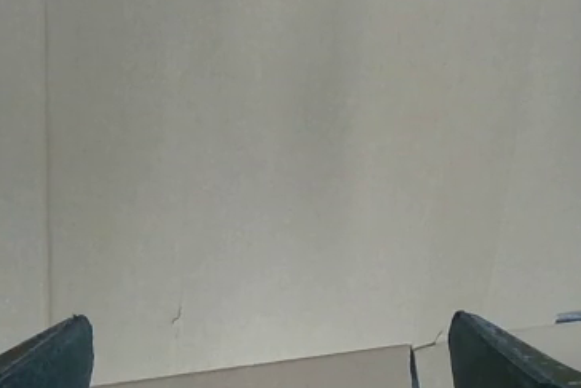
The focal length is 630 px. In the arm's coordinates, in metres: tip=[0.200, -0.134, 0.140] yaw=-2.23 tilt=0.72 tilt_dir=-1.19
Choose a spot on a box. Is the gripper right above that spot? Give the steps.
Box: at (260, 115)
Going straight down, the gripper lands at: (144, 214)
Gap right in the picture ≈ 0.053 m
Gap up in the picture ≈ 0.040 m
Picture right, in the arm's axes = (cos(yaw), sin(yaw)) = (cos(-2.23), sin(-2.23)) = (-0.612, -0.790)
Picture up, in the arm's axes = (-sin(yaw), cos(yaw)) = (0.790, -0.612)
Move = gap right × picture right + gap up × picture up = 0.053 × (-0.612, -0.790) + 0.040 × (0.790, -0.612) = (-0.001, -0.066) m
New position = tip + move = (0.200, -0.134) + (-0.001, -0.066) = (0.199, -0.200) m
Length of the move = √((-0.001)² + (-0.066)²) = 0.066 m
Lined up (within 0.02 m)? 0.066 ≥ 0.02, so no
